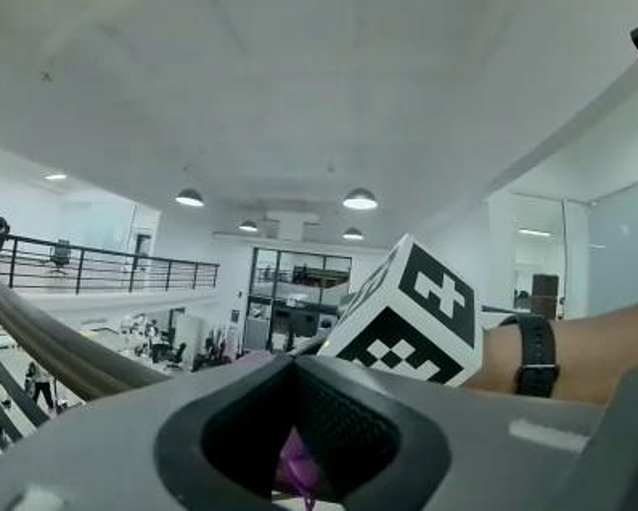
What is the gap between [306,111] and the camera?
10.764 feet

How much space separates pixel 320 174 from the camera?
520.2 cm

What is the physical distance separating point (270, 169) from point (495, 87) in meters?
4.452

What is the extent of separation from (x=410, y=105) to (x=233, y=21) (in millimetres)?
2466

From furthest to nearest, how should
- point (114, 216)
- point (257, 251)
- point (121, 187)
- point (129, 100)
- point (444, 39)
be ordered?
point (257, 251) > point (114, 216) > point (121, 187) > point (129, 100) > point (444, 39)

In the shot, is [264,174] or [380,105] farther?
[264,174]

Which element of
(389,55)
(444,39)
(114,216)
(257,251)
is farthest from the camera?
(257,251)

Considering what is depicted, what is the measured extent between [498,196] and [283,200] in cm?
548.3

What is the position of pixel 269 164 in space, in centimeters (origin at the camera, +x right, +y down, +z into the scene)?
(-106.0, -197.9, 495.9)

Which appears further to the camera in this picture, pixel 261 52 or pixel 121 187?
pixel 121 187

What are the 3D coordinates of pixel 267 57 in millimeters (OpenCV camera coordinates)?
(-553, -2349, 2296)

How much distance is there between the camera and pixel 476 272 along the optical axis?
9.098 ft

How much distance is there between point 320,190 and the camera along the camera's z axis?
6098 mm

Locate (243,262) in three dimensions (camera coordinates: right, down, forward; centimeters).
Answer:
(-256.2, 26.6, 799.8)

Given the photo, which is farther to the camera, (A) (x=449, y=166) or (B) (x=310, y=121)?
(B) (x=310, y=121)

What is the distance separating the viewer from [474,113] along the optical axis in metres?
2.154

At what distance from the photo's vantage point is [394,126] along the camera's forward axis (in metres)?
3.414

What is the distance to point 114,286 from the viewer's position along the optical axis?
13.764 feet

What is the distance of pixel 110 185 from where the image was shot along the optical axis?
3429mm

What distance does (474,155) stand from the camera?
2255mm

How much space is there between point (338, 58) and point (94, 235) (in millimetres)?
7292

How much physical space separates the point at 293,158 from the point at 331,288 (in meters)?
4.562

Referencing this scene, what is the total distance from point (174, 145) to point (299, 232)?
3.642 metres
